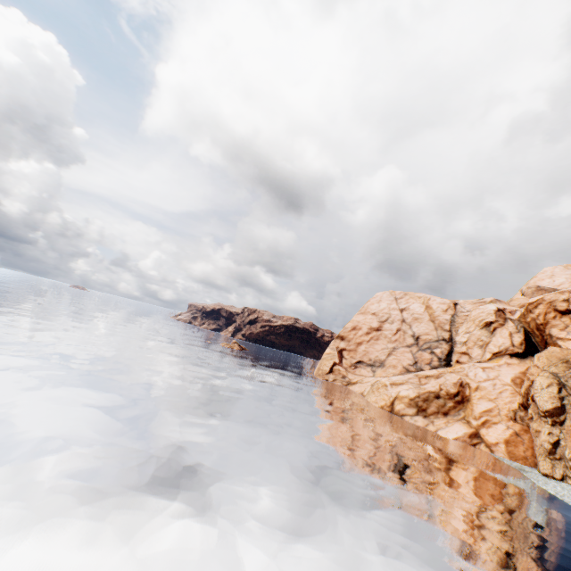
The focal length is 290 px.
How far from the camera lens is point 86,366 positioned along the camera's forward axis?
28.7 metres

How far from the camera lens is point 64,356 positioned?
3027 cm

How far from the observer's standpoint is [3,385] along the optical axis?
1931cm

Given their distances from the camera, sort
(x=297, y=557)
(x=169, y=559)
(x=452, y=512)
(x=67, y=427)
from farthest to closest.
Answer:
(x=452, y=512) → (x=67, y=427) → (x=297, y=557) → (x=169, y=559)

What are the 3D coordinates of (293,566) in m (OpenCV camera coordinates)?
(0.31, 10.27, 10.45)

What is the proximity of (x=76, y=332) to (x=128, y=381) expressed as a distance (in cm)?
2607

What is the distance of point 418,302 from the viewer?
76.6m

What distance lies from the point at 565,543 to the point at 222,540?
21.1 m

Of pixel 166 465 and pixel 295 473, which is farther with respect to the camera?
pixel 295 473

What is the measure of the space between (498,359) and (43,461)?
189 feet

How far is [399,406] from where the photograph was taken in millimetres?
44594

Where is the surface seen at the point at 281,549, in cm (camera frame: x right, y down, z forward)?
(-16, 1024, 1109)

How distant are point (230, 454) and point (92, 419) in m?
8.83

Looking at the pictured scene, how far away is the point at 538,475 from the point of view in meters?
29.3

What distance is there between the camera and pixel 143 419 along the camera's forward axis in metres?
19.5

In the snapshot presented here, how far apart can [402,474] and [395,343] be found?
2105 inches

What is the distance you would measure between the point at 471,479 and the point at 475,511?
7.13 metres

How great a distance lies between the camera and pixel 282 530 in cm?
1216

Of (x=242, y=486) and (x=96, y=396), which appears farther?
(x=96, y=396)

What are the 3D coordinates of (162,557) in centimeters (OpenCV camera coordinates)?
(-406, 900, 945)

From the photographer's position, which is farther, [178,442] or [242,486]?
[178,442]

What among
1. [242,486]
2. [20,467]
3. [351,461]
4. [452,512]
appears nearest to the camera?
[20,467]

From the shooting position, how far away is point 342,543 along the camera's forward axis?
1225cm
